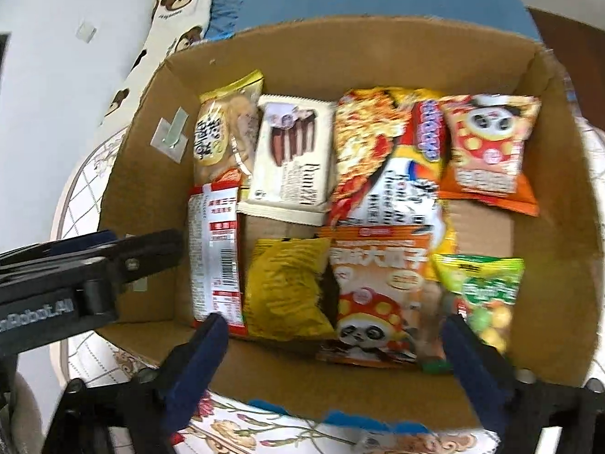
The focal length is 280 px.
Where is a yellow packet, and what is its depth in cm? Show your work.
Location: (286, 271)
Edges: (285, 240), (289, 339)
Size in pixels = sqrt((289 - 285)**2 + (339 - 240)**2) = 99 px
Actual size ~ 8.2 cm
Depth = focal length * actual size / size in pixels = 280 * 8.2 / 99 = 23.2 cm
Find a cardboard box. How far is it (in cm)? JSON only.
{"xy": [316, 59], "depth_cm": 22.6}
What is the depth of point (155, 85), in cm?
21.7
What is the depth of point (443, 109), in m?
0.23
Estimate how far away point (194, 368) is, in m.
0.08
